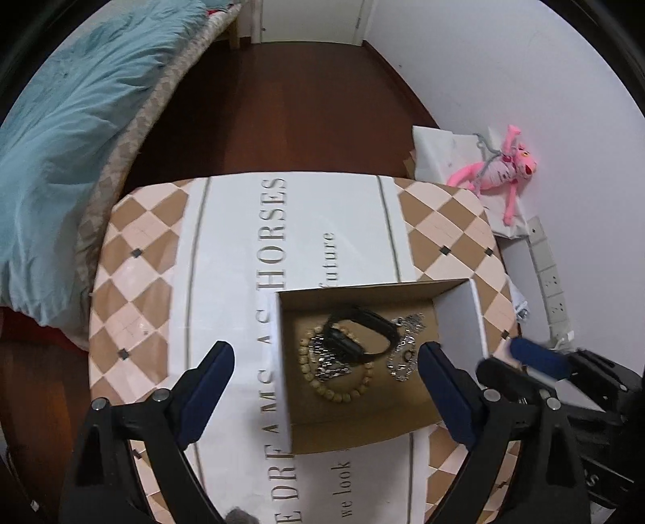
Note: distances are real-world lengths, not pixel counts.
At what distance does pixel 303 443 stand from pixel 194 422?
12.3 centimetres

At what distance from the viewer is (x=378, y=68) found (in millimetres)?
1319

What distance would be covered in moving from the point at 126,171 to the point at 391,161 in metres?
0.958

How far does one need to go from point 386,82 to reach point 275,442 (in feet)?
6.002

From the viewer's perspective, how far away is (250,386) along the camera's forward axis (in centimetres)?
21.3

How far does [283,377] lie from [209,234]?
7.19 inches

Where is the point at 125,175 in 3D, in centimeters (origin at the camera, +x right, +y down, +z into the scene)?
(-39.1, -19.3, 34.2)

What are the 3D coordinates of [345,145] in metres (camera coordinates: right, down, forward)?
(0.089, -0.544, 0.947)

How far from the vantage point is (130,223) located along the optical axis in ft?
0.808

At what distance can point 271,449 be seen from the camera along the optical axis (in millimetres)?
193

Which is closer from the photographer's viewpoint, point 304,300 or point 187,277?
point 304,300

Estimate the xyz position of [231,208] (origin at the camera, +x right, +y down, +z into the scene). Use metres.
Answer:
(-0.110, -0.077, 0.271)

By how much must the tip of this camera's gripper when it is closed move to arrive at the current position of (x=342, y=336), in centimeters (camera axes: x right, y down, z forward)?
(1.6, 2.0, 8.0)

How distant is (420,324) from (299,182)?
22.3cm

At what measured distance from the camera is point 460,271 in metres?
0.286

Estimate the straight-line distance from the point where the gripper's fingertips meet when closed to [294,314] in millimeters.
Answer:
111

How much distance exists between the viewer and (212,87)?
1019 millimetres

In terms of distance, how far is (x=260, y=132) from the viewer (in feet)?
2.997

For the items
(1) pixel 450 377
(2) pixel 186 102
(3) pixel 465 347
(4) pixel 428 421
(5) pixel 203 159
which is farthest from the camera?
(2) pixel 186 102

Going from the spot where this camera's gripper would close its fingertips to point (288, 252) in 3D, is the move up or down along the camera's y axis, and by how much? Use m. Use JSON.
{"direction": "up", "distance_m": 0.058}

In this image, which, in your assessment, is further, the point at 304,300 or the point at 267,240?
the point at 267,240

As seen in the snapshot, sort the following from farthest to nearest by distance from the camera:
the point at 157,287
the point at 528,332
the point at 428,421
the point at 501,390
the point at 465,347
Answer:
the point at 528,332 > the point at 157,287 > the point at 465,347 > the point at 428,421 > the point at 501,390

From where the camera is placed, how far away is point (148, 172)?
78.0cm

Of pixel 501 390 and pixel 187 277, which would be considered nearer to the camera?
pixel 501 390

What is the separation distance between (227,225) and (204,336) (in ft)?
0.411

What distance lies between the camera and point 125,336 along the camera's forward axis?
0.667 ft

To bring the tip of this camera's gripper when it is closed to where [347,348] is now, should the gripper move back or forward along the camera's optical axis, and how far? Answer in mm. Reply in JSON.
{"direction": "forward", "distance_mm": 75}
